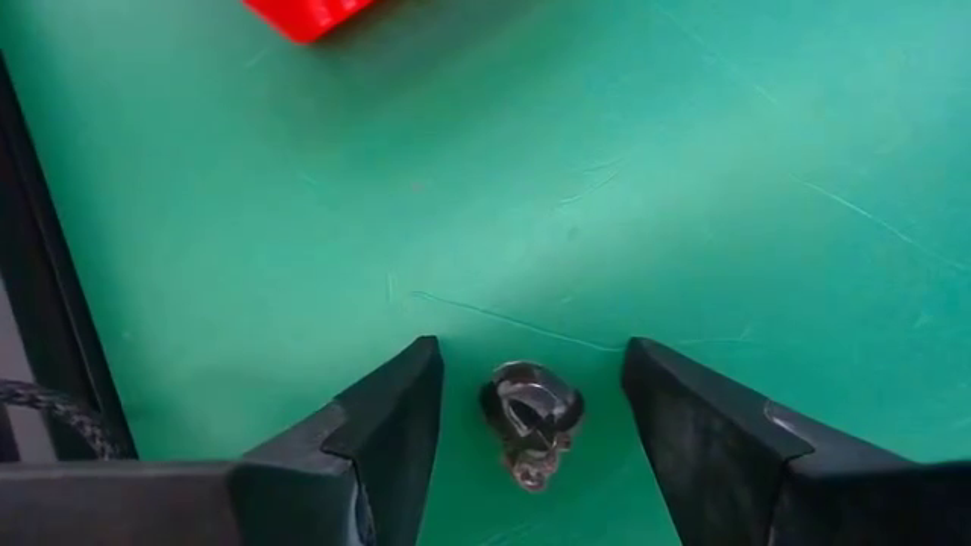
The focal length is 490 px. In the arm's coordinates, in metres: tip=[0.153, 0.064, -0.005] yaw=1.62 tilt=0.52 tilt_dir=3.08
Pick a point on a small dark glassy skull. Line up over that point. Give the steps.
Small dark glassy skull: at (530, 417)
Going straight down, the gripper lands at: (535, 362)
Gap right in the image ≈ -0.003 m
Gap up in the image ≈ -0.011 m
Image right, in the arm's axes = (cos(yaw), sin(yaw)) = (cos(1.62), sin(1.62)) = (-0.049, 0.999)
Image up, in the arm's axes = (-sin(yaw), cos(yaw)) = (-0.999, -0.049)
Move = gap right · image right + gap up · image up = -0.003 · (-0.049, 0.999) + (-0.011) · (-0.999, -0.049) = (0.011, -0.002) m
New position = tip + move = (0.153, 0.064) + (0.011, -0.002) = (0.164, 0.062) m
Length of the move = √(0.011² + (-0.002)²) = 0.011 m
Lined up to begin with (within 0.02 m)? 0.011 < 0.02, so yes
